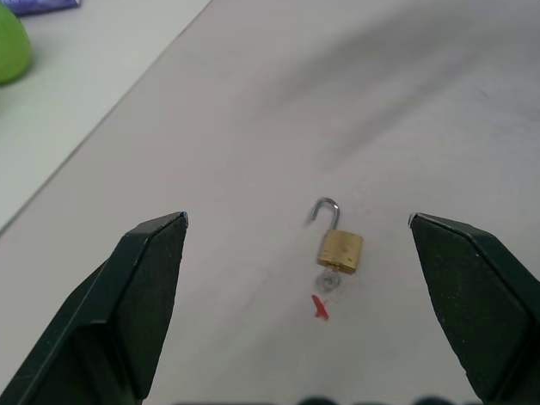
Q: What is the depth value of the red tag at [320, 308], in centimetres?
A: 18.3 centimetres or so.
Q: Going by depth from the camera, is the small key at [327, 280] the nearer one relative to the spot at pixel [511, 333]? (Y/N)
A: N.
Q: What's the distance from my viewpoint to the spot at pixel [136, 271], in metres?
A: 0.066 metres, roughly.
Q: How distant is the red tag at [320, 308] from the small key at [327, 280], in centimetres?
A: Around 1.7 centimetres.
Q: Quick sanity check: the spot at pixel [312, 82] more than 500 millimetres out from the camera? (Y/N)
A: N.
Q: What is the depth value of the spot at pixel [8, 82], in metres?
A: It's roughly 0.316 metres from the lens.
